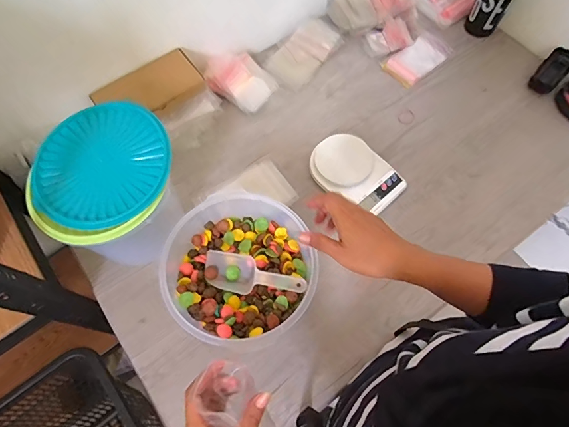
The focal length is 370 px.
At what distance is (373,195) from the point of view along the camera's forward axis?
0.730 m

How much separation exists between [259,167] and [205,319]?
0.348 m

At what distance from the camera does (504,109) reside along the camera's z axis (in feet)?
2.693

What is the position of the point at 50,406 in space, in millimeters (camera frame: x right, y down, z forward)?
(-498, 411, 779)

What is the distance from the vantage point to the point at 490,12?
0.840m

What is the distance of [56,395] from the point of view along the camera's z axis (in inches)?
31.26

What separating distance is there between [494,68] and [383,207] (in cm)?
45.6

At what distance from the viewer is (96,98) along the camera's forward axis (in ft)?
2.310

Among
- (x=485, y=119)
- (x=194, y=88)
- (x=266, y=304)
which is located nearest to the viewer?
(x=266, y=304)

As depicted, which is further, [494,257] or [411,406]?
[494,257]

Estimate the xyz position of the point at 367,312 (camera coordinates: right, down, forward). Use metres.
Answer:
(0.143, 0.171, 0.655)

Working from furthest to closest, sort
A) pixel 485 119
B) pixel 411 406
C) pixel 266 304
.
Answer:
pixel 485 119 → pixel 266 304 → pixel 411 406

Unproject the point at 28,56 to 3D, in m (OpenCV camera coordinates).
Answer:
(-0.423, -0.259, 0.603)

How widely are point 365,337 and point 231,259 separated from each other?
0.275 meters

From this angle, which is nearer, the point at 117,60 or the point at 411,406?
the point at 411,406

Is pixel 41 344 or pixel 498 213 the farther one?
pixel 41 344

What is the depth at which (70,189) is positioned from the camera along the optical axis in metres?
0.545

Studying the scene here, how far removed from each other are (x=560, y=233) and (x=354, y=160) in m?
0.828

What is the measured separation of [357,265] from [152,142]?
35.5 cm

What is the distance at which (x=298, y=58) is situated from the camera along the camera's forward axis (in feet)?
2.822

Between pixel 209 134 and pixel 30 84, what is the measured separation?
1.068 ft

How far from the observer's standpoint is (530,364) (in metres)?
0.236

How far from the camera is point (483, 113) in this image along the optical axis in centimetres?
82.1
